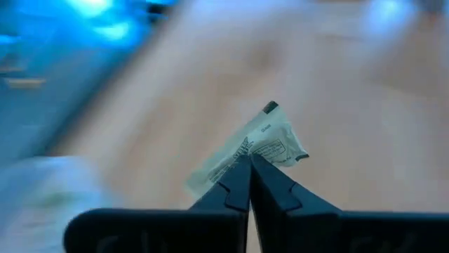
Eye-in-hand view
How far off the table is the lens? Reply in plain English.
The camera is 25.2 centimeters above the table.
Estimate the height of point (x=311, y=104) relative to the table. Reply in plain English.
Relative to the table, the height of point (x=311, y=104) is 0.0 centimeters.
